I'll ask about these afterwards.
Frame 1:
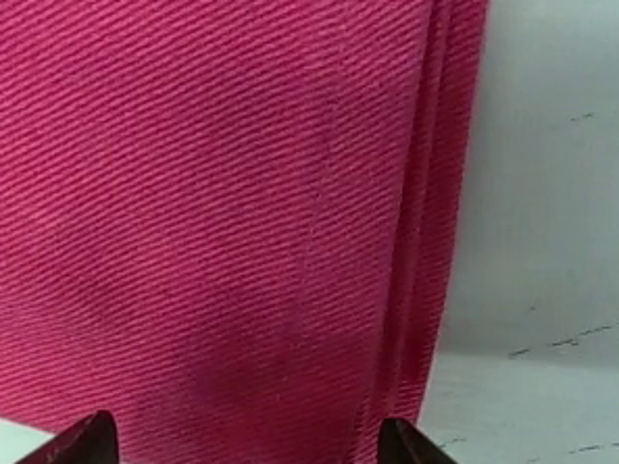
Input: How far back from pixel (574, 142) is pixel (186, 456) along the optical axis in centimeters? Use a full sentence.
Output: How much farther pixel (186, 456) is than pixel (574, 142) from the camera: 2.8 cm.
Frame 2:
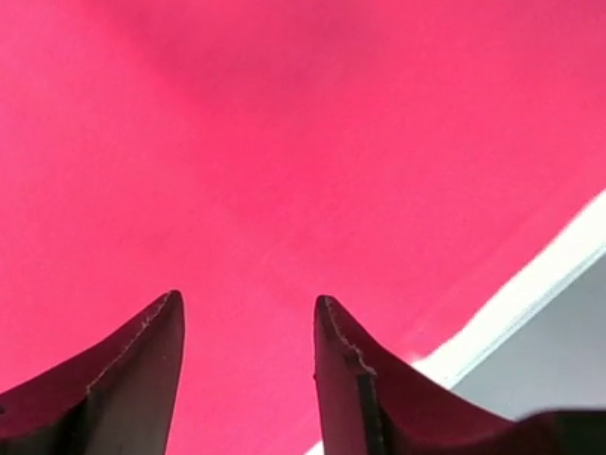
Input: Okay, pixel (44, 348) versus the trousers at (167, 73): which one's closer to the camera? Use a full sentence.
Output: Weighing pixel (44, 348) against the trousers at (167, 73) for camera distance, the nearer is the trousers at (167, 73).
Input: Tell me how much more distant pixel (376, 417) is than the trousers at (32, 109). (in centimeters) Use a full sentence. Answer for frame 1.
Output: The additional distance from the camera to pixel (376, 417), beyond the trousers at (32, 109), is 2.7 cm.
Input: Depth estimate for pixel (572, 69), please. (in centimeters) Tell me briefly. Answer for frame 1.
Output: Pixel (572, 69) sits 13.9 cm from the camera.
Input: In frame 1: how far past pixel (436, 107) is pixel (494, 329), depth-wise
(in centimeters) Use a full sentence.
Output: The front-to-back separation from pixel (436, 107) back to pixel (494, 329) is 3.2 cm.
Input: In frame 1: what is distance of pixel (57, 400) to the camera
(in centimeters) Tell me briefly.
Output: The distance between the lens and pixel (57, 400) is 16.9 cm.
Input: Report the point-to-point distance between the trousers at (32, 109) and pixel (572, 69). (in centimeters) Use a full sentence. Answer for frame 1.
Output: The Euclidean distance from the trousers at (32, 109) to pixel (572, 69) measures 8.7 cm.
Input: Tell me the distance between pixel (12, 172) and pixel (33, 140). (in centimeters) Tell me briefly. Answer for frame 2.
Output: Pixel (12, 172) and pixel (33, 140) sit about 1.7 cm from each other.
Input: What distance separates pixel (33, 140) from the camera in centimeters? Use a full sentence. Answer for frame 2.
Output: From where the picture was taken, pixel (33, 140) is about 22.9 cm away.
